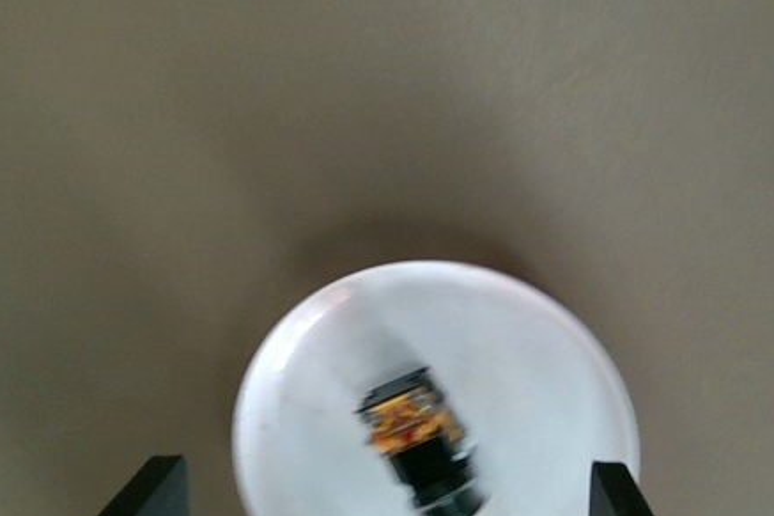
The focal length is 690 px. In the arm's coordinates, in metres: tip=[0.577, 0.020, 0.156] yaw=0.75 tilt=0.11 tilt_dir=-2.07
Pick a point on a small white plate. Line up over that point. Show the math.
Small white plate: pixel (539, 398)
Where the gripper would land: (446, 310)
Offset right in the picture ≈ 0.042 m
Offset up in the picture ≈ -0.040 m
Picture right, in the arm's axes = (cos(yaw), sin(yaw)) = (cos(0.75), sin(0.75)) = (0.732, 0.682)
Picture up, in the arm's axes = (-sin(yaw), cos(yaw)) = (-0.682, 0.732)
Move = offset right × picture right + offset up × picture up = 0.042 × (0.732, 0.682) + (-0.040) × (-0.682, 0.732) = (0.058, -0.001) m
Target = tip + move = (0.577, 0.020) + (0.058, -0.001) = (0.635, 0.019) m
Distance to move = √(0.058² + (-0.001)²) = 0.058 m
Already lined up (within 0.02 m)? 0.058 ≥ 0.02, so no
